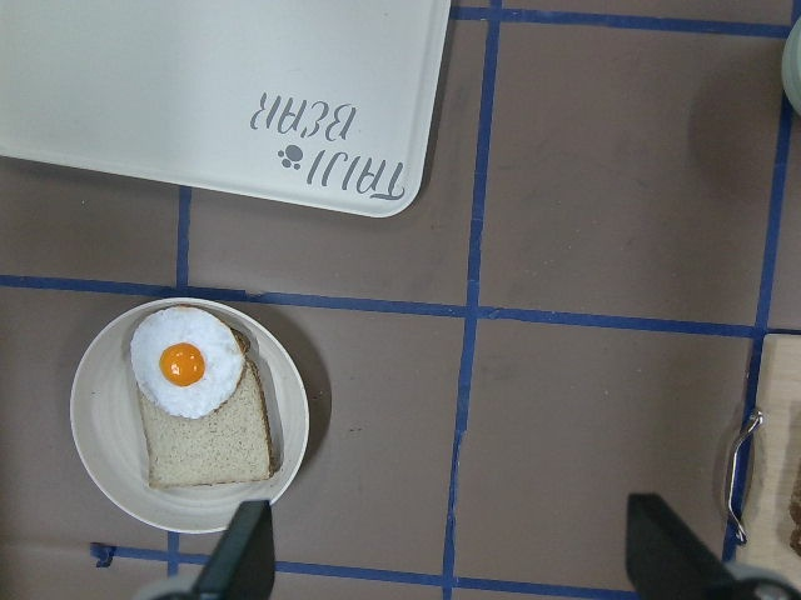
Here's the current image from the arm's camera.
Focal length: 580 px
Could a parallel gripper set to 0.042 m close around the egg at column 188, row 361?
Answer:
No
What's the depth of the egg at column 188, row 361 in this frame, in meters? No need to be exact. Number only.
Answer:
0.47
What depth does the camera see the bread at column 223, row 446 at, in meters? No need to be exact. Number only.
Answer:
0.49
Estimate how far the wooden cutting board at column 769, row 524 lies from the bread at column 223, row 446 in the physical scene. I need it in meters. No need to be exact. Number only.
Answer:
0.46
